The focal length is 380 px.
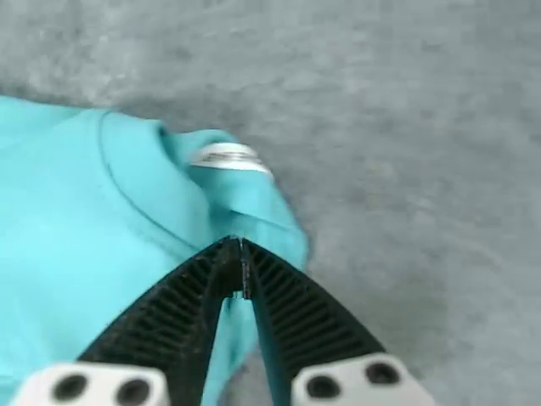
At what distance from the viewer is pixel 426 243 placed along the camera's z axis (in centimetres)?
17.9

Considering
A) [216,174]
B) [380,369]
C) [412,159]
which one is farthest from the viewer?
[412,159]

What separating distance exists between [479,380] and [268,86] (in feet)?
0.602

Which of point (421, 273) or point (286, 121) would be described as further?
point (421, 273)

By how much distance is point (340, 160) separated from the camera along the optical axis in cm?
16.4

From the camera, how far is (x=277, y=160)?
6.33 inches

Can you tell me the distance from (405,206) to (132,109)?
12.2cm

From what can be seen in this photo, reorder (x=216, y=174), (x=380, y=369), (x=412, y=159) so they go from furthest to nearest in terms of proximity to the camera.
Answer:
(x=412, y=159) > (x=216, y=174) > (x=380, y=369)

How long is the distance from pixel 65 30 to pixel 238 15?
0.206 ft

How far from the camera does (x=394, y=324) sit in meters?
0.188

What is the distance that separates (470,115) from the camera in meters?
0.166

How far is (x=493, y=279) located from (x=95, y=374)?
0.593ft

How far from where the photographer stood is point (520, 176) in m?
0.176

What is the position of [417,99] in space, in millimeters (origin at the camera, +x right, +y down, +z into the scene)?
(61, -43, 162)

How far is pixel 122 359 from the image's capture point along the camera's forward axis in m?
0.081

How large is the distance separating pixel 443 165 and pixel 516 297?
0.264ft

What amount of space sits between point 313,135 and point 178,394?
11.1cm

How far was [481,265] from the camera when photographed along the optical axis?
0.607 ft

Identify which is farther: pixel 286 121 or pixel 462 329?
pixel 462 329

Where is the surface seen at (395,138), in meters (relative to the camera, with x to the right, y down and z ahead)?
(0.053, -0.027, 0.165)

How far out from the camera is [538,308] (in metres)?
0.195

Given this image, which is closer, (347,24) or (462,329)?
(347,24)

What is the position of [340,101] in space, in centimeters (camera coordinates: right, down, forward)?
(2.9, -4.2, 15.8)
